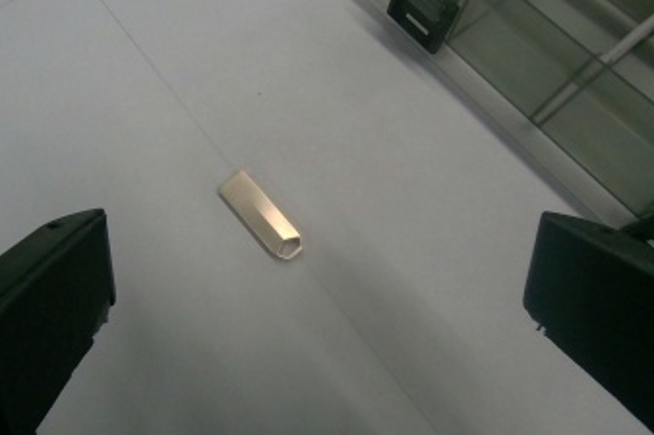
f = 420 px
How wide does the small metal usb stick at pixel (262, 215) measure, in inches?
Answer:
0.5
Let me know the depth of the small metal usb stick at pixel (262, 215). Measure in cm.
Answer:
15.6
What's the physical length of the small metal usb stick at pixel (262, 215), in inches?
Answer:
1.5
